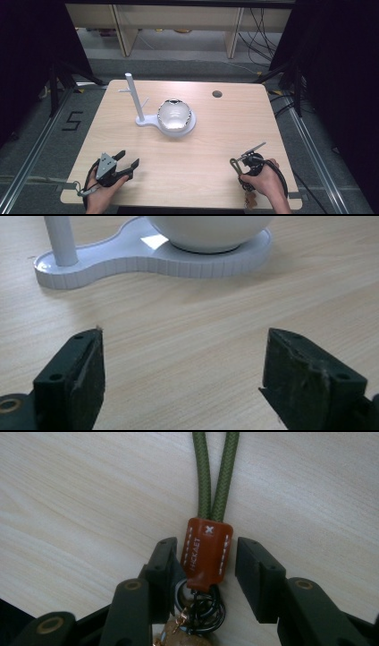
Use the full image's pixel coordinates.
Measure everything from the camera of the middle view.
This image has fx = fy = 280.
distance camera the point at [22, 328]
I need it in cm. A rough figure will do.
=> 18 centimeters
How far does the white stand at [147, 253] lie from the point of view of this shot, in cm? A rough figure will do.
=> 26 centimeters
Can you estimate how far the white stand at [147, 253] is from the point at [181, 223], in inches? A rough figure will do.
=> 2 inches
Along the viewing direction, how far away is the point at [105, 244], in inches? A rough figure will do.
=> 11 inches
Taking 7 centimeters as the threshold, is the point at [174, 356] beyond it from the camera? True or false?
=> true
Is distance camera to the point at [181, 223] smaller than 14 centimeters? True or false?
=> false
